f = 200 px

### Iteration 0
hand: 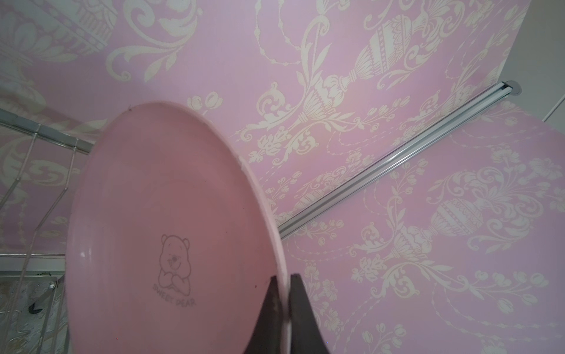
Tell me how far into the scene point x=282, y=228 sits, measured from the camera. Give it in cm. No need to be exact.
About 65cm.
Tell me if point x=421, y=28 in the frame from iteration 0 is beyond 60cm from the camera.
No.
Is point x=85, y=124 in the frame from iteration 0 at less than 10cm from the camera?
No.

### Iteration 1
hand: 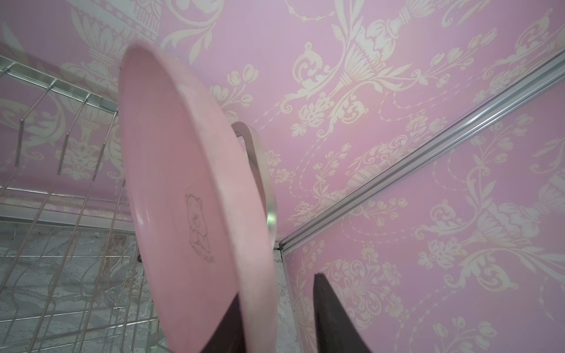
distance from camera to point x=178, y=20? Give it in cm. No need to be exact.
About 23cm.
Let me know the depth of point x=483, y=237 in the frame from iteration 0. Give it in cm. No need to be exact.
About 44cm.
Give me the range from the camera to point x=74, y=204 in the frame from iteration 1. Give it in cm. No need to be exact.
About 38cm.
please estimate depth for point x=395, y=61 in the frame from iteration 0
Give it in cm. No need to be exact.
About 34cm.
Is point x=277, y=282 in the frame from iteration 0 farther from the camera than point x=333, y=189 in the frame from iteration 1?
No.
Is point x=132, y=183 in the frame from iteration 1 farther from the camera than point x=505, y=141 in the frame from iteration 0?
No.
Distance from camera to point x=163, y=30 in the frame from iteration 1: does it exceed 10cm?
Yes.
